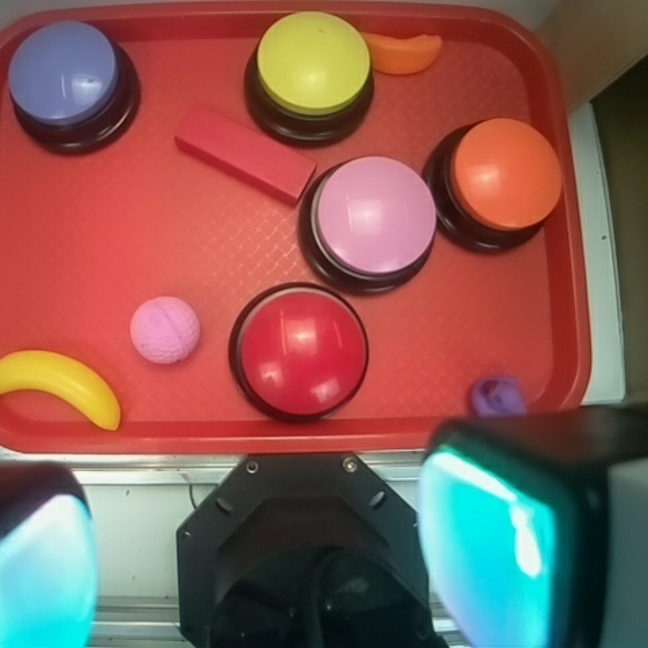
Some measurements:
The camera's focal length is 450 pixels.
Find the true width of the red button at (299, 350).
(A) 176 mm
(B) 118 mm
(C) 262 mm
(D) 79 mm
(D)
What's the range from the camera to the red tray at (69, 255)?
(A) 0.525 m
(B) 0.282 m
(B)
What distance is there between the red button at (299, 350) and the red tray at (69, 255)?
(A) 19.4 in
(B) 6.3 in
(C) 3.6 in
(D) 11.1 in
(B)
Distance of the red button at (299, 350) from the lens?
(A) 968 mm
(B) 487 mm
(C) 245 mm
(C)
